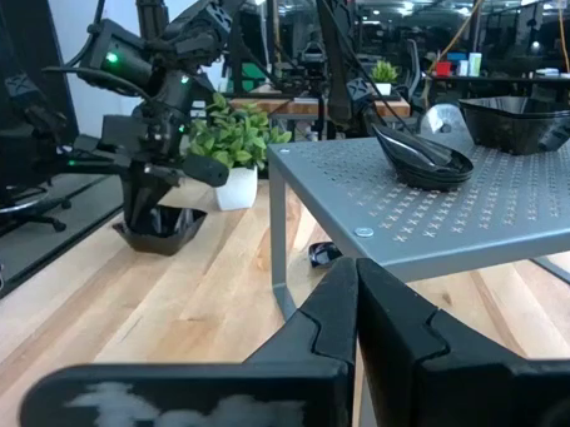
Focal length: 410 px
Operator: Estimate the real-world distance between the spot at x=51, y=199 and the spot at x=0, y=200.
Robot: 30.9 centimeters
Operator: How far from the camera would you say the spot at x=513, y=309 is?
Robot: 38.4 centimeters
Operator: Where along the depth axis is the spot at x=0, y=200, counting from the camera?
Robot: 311.1 centimeters
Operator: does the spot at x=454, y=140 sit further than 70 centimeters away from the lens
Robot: no
